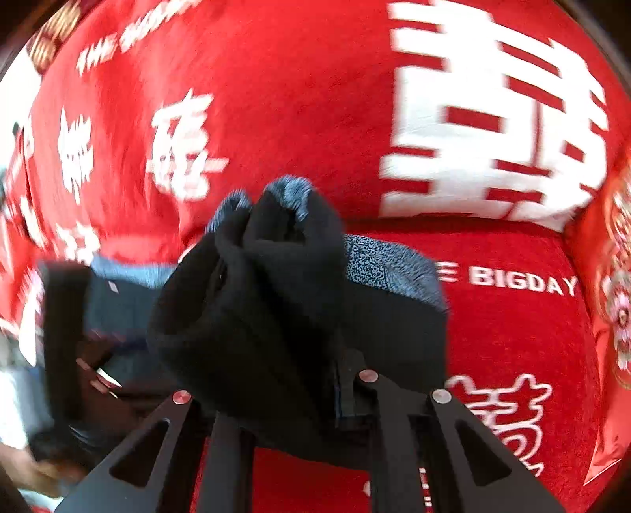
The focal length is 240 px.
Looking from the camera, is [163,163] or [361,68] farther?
[163,163]

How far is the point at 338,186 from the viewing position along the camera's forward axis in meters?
0.27

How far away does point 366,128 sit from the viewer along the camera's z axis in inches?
8.56

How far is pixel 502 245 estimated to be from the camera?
0.25 meters

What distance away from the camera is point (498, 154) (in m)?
0.19

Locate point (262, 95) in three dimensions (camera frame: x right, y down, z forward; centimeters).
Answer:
(-5.3, -18.4, 21.0)

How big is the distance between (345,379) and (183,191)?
34.2 centimetres

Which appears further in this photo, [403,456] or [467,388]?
[467,388]

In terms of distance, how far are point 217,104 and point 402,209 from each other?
0.26 m

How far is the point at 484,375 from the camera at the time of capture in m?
0.17

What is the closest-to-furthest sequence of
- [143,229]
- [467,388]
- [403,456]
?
[403,456], [467,388], [143,229]

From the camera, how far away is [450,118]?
187mm

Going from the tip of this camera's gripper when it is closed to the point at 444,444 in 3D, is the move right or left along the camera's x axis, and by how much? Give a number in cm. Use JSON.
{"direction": "right", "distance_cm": 3.4}

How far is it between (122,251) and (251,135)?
0.36m

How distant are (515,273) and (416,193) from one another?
164 millimetres

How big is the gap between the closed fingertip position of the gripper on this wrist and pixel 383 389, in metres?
0.06

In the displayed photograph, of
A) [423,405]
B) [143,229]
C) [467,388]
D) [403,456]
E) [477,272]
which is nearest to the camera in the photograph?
[403,456]

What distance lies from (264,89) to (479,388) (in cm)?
36.6

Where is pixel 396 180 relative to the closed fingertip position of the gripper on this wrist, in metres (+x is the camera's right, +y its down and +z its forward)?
(0.093, -0.132, 0.118)

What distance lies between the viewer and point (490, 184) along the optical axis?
221 mm

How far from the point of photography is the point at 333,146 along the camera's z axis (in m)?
0.24

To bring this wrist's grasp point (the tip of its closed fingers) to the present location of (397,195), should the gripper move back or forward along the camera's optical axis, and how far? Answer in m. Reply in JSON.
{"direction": "forward", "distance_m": 0.131}

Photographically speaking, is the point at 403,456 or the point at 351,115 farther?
the point at 351,115

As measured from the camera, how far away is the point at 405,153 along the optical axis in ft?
0.74

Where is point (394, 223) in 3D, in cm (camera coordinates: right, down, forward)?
(10.5, -5.5, 29.4)

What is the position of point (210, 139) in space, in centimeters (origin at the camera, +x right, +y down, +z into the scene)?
(-12.5, -15.7, 25.1)
